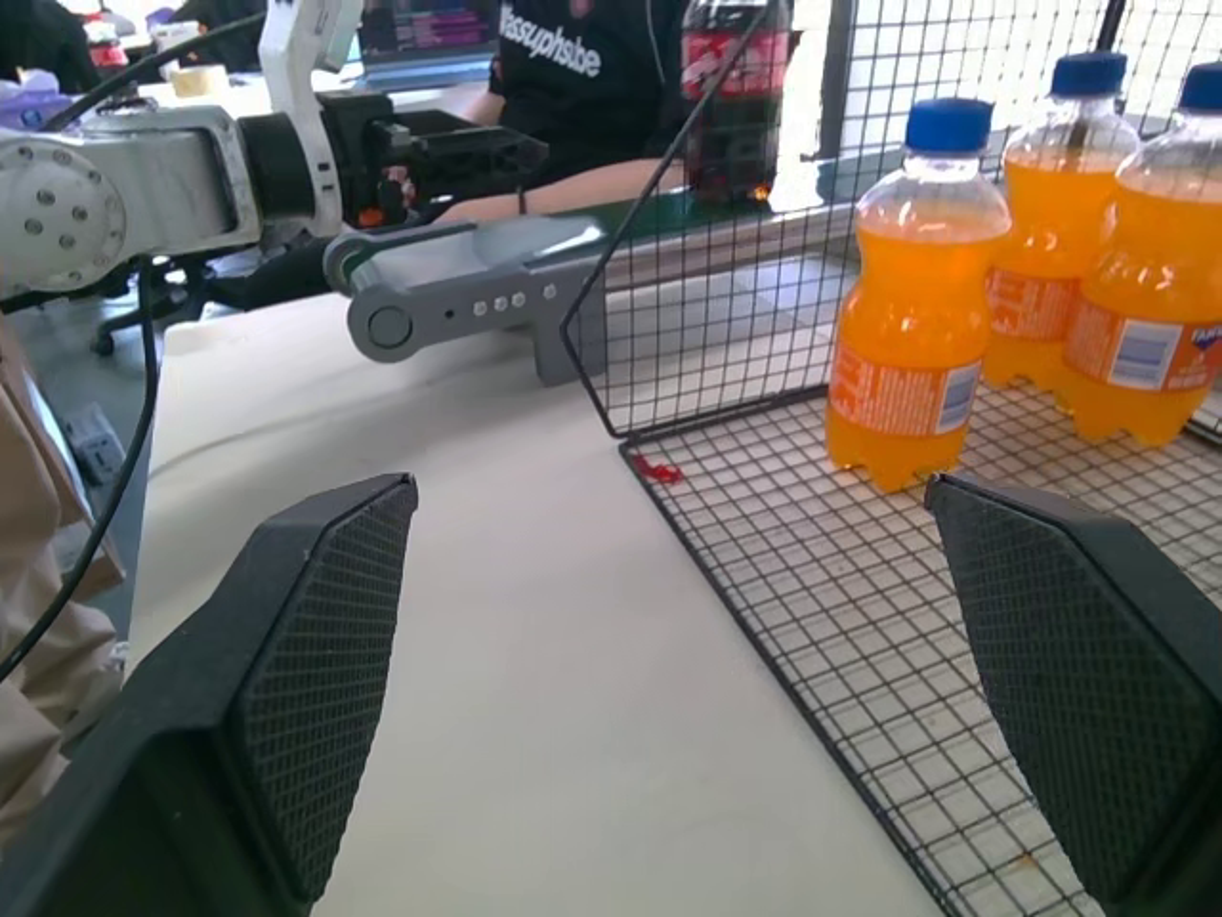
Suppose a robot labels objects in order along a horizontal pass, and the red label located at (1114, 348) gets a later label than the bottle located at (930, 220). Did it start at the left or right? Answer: left
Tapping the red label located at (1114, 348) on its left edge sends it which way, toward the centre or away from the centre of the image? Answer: away from the centre
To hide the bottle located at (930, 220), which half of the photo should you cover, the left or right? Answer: right
